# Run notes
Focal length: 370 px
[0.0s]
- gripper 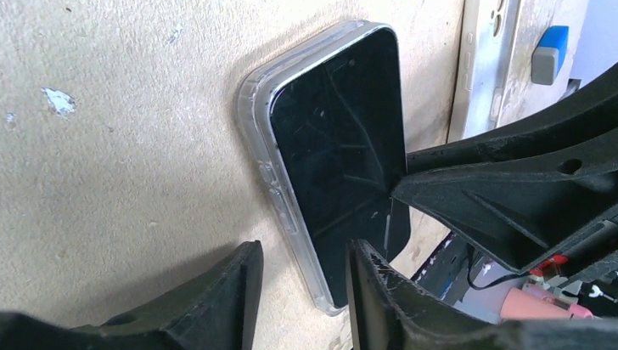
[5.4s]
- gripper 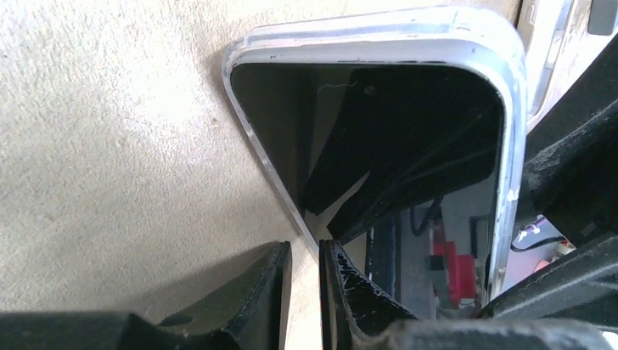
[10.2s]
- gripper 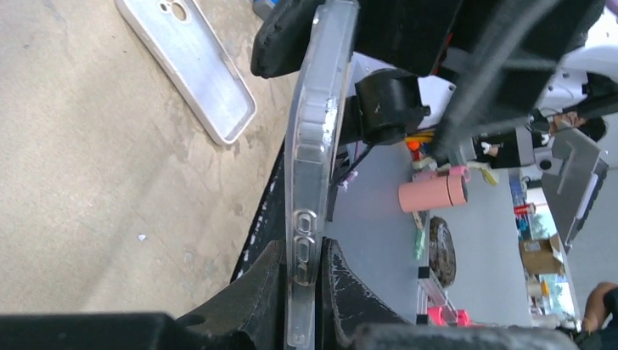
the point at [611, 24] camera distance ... 290 millimeters
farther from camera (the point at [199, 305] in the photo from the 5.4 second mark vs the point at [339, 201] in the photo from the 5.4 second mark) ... The point at [339, 201] in the photo from the 5.4 second mark
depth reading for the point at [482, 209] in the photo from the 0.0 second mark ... 182 millimeters
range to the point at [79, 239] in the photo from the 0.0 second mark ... 108 millimeters
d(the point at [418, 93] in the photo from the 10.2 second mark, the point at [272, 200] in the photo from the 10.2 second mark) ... 214 millimeters
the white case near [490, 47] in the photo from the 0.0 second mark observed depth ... 274 millimeters
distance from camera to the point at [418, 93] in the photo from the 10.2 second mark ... 435 millimeters
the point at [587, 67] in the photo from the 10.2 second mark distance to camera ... 321 millimeters
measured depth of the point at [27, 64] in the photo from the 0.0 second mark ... 89 millimeters
